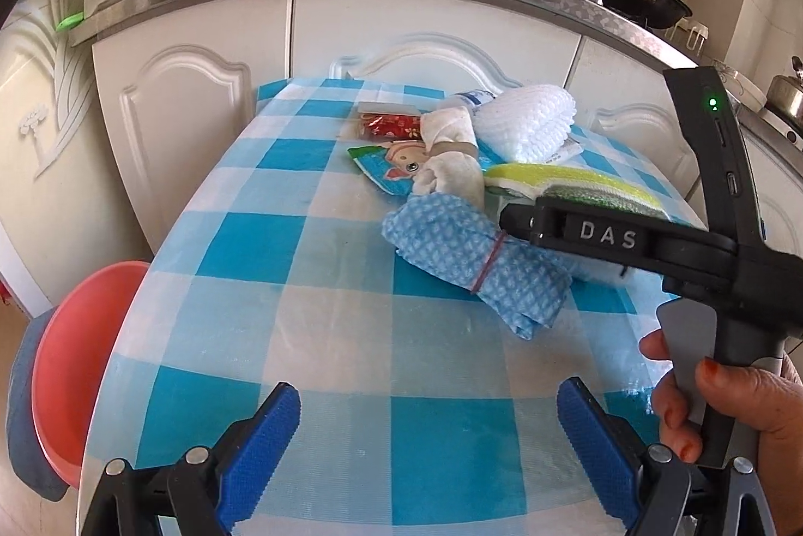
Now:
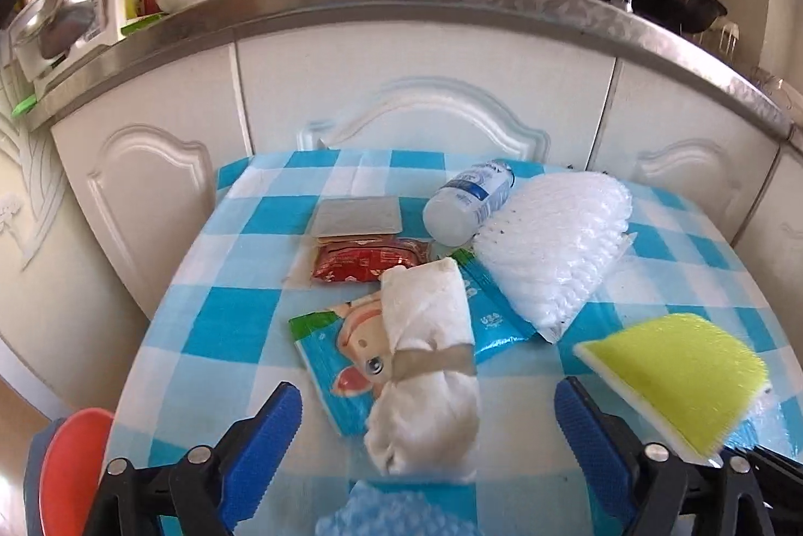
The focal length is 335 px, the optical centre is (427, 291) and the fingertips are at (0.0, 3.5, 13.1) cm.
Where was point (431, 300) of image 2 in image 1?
[455, 120]
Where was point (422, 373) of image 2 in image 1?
[450, 151]
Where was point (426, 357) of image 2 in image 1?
[452, 145]
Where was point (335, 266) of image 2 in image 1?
[381, 123]
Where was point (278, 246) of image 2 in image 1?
[327, 122]
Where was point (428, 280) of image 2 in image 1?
[453, 112]
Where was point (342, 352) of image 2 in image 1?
[388, 162]
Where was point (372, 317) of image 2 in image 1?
[408, 147]
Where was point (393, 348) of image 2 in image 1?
[431, 144]
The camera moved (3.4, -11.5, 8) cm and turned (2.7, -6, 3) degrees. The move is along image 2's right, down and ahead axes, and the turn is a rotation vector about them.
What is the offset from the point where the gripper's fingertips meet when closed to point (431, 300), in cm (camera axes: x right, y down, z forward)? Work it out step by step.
In image 1: (455, 120)
Lens distortion: too large to triangulate
Depth by eye: about 13.6 cm
Right of the camera = (x - centre x) * depth / focal length = (431 - 427) * 13.6 / 335 = 0.2 cm
Down from the camera = (y - centre y) * depth / focal length = (300 - 291) * 13.6 / 335 = 0.4 cm
Offset = (right, down, depth) - fingertips = (0.2, 0.4, 13.6) - (0.0, 3.5, 13.1) = (0.2, -3.1, 0.5) cm
Between the fingers? no
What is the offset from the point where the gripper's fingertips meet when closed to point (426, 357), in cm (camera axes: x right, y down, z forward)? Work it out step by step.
In image 1: (452, 145)
Lens distortion: too large to triangulate
Depth by eye: about 13.0 cm
Right of the camera = (x - centre x) * depth / focal length = (426 - 427) * 13.0 / 335 = 0.0 cm
Down from the camera = (y - centre y) * depth / focal length = (357 - 291) * 13.0 / 335 = 2.6 cm
Offset = (right, down, depth) - fingertips = (0.0, 2.6, 13.0) - (0.0, 3.5, 13.1) = (0.0, -0.9, -0.1) cm
Between the fingers? yes
